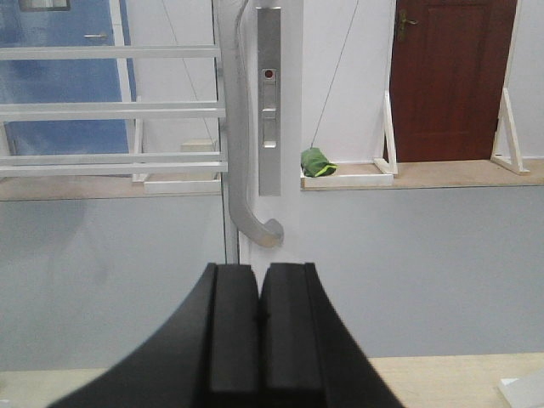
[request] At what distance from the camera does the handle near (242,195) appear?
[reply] Estimated at 20.0 in.
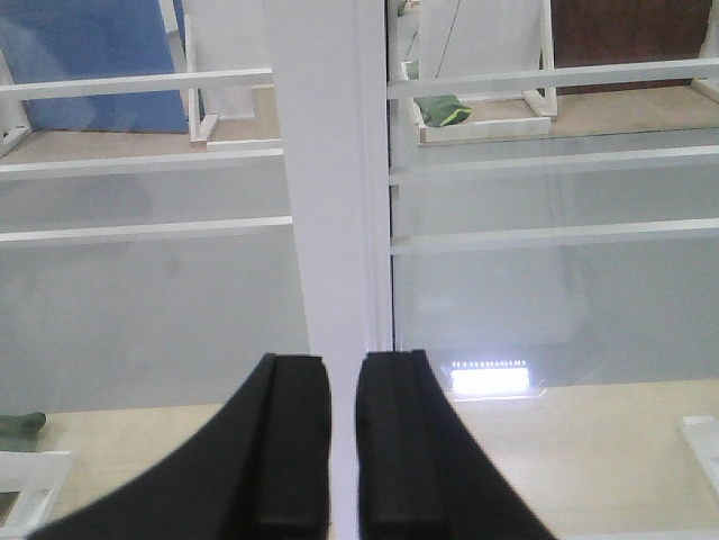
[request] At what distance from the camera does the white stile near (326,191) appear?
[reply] Estimated at 16.8 in.
